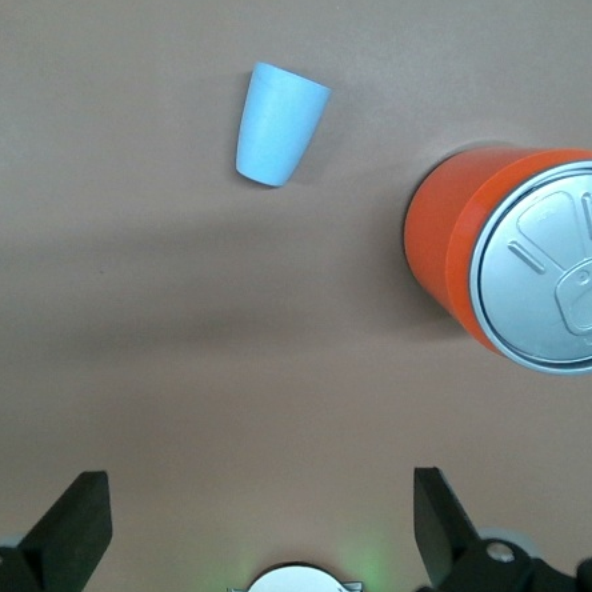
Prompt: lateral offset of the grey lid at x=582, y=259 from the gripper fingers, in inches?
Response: Right 8.8 in

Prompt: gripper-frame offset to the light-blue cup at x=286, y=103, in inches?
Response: Right 0.2 in, up 7.7 in and forward 13.7 in

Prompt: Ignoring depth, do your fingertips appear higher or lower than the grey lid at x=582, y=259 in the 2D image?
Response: Lower

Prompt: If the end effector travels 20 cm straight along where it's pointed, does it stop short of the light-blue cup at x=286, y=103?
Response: Yes

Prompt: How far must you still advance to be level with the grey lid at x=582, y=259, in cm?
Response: About 22.2 cm

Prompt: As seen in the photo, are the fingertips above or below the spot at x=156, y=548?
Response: Above

